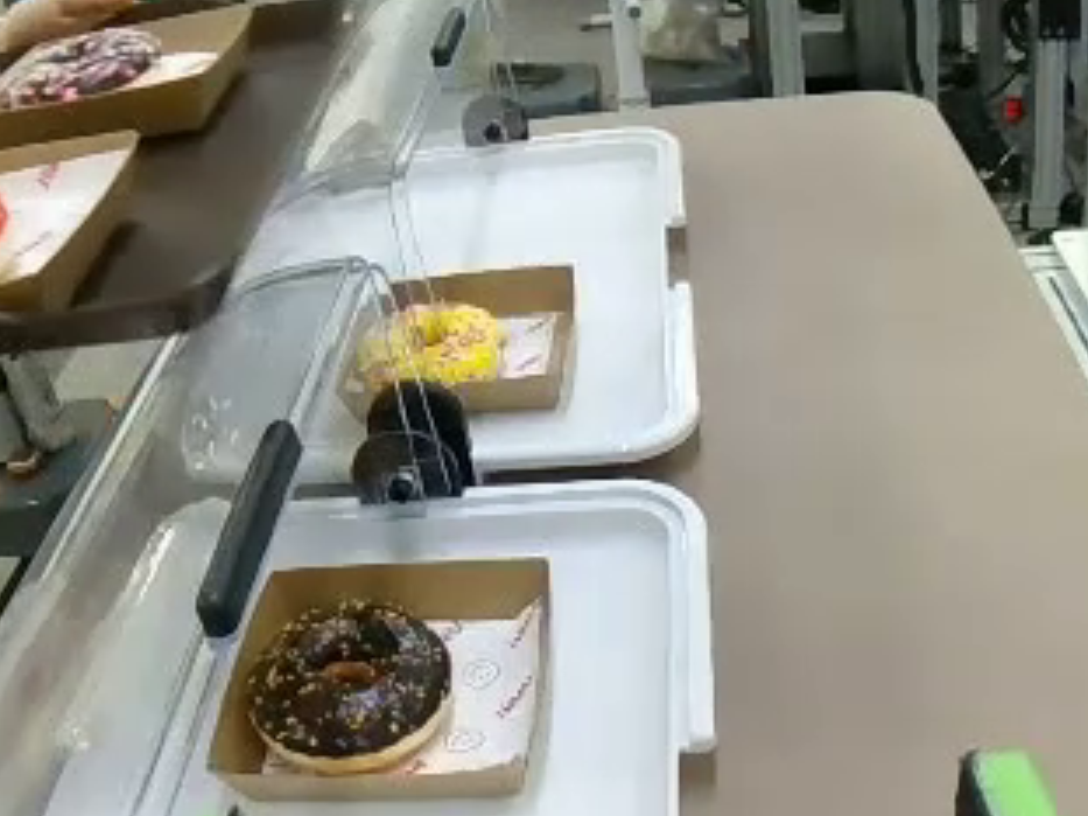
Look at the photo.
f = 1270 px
the chocolate donut near (351, 684) span across = 0.092 m.
lens-to-white display tray near (592, 204) distance = 0.949 m.
the yellow donut near (432, 344) or the chocolate donut near (351, 684) in front = The chocolate donut.
